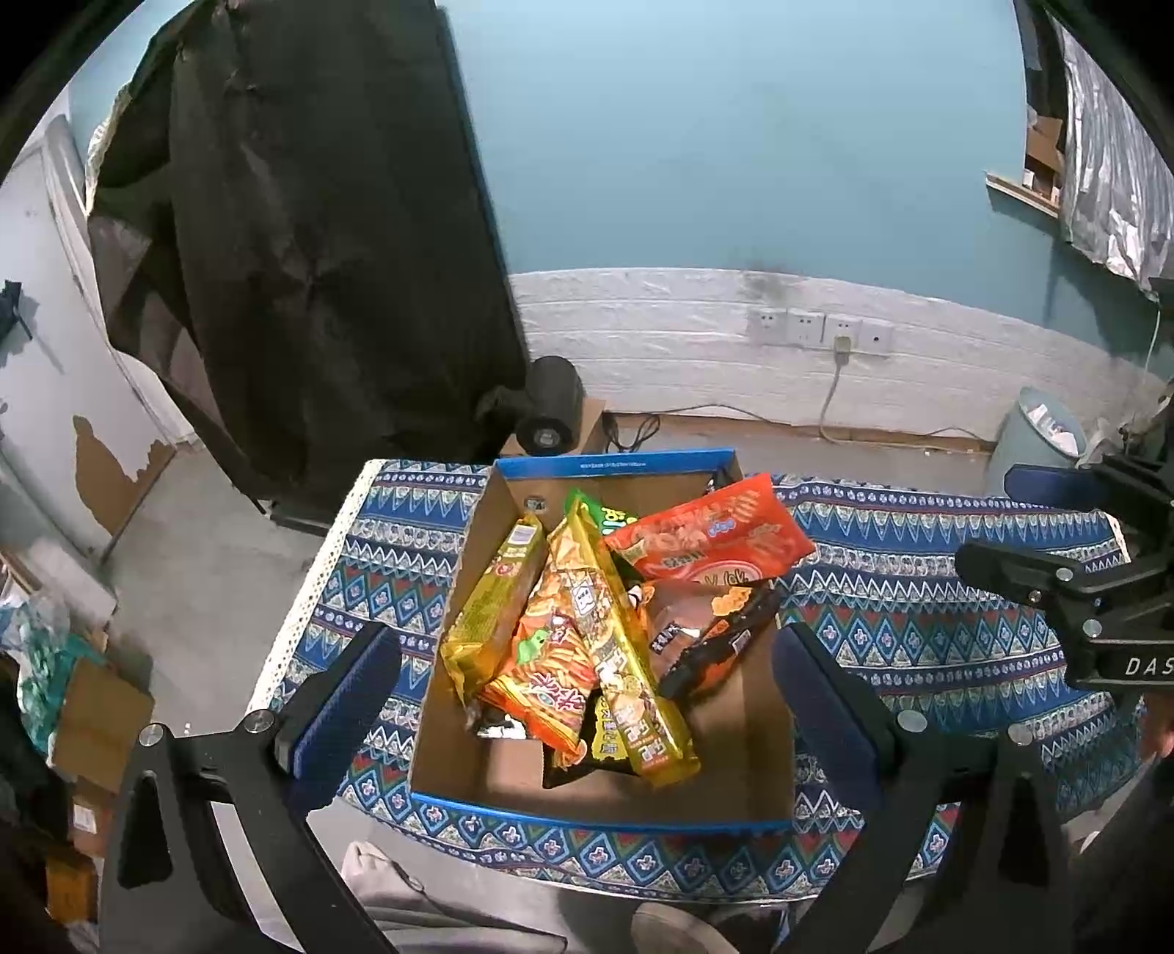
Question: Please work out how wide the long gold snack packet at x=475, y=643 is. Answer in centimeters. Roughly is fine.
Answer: 4

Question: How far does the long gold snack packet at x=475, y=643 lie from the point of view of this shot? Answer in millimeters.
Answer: 288

